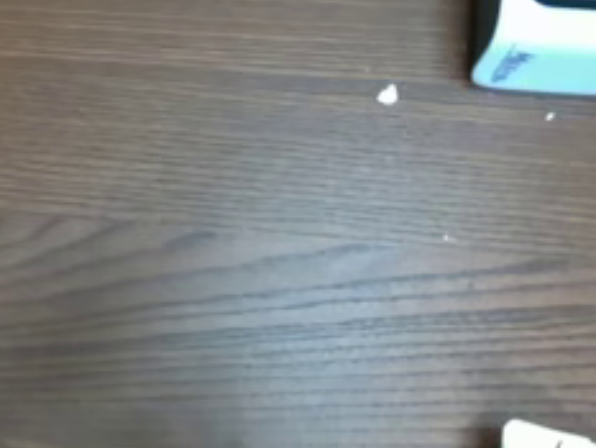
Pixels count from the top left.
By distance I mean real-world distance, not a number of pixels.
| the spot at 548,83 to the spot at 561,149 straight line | 4 cm |
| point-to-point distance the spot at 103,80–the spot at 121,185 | 6 cm |
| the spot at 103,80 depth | 46 cm |
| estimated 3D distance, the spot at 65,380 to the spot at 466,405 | 21 cm |
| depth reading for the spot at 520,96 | 49 cm |
